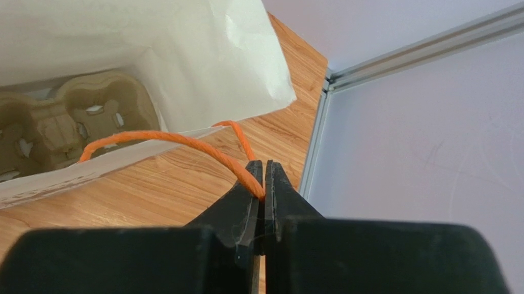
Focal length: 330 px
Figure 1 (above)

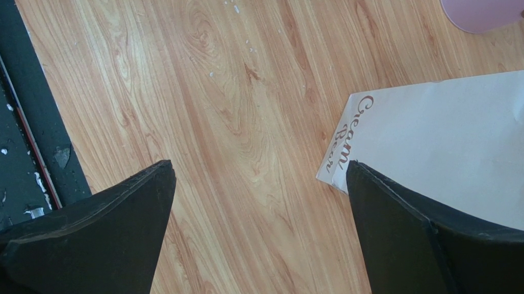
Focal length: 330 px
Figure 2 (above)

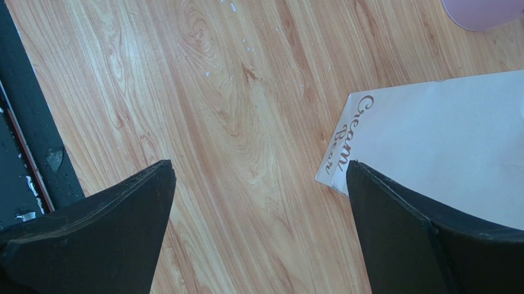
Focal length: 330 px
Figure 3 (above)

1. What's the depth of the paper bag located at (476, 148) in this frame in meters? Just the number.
0.187
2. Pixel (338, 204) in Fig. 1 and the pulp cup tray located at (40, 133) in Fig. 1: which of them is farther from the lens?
pixel (338, 204) in Fig. 1
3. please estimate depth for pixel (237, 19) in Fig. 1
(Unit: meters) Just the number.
0.250
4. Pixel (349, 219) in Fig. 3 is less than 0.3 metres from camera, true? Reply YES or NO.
NO
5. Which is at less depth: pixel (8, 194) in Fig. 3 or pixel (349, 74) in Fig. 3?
pixel (8, 194) in Fig. 3
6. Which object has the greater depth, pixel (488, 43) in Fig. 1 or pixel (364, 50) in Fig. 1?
pixel (364, 50) in Fig. 1
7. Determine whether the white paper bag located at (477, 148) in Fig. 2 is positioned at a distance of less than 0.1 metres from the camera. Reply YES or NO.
NO
